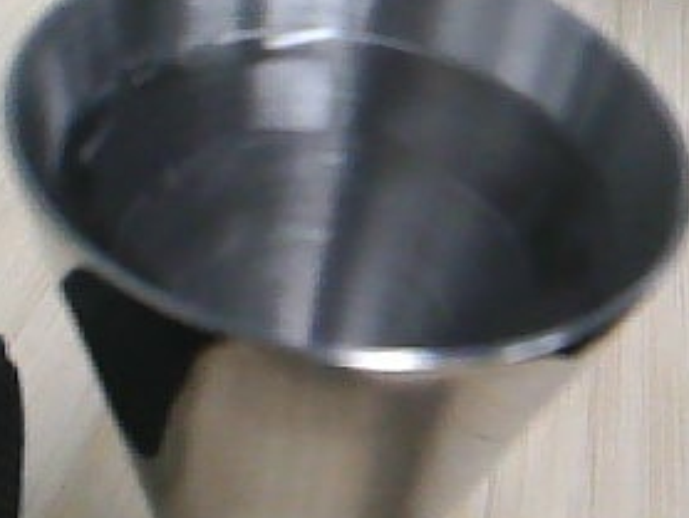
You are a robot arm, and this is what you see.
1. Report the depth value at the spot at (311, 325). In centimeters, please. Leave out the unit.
10
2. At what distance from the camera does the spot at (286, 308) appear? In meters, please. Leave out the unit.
0.10
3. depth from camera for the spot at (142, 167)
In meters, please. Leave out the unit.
0.09
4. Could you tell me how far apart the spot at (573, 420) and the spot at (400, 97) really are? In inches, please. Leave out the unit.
5
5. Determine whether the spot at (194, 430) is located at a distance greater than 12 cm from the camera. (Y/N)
N
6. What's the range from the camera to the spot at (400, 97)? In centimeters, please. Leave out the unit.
10
